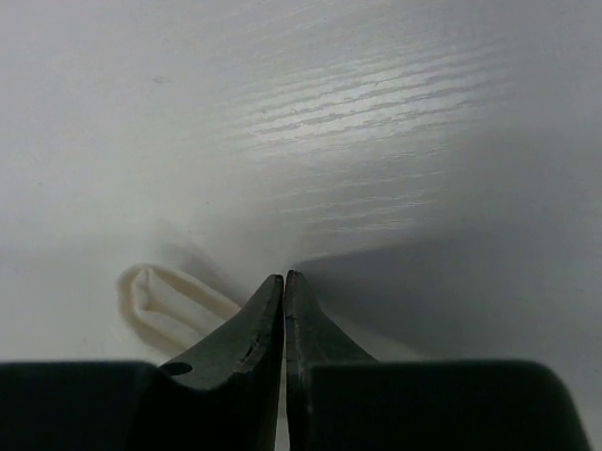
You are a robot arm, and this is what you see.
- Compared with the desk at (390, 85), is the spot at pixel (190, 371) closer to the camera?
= yes
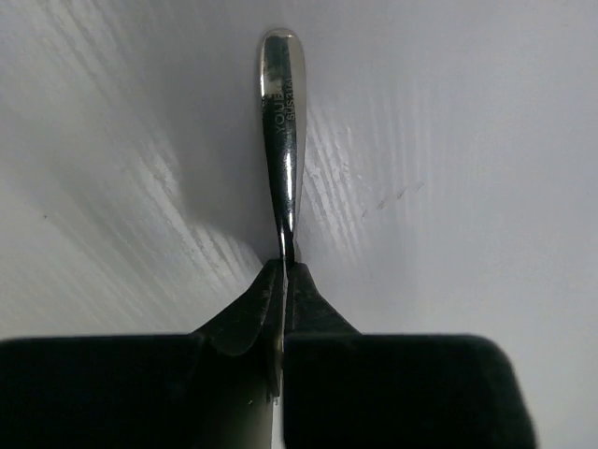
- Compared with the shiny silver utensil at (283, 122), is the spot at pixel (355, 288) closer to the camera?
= no
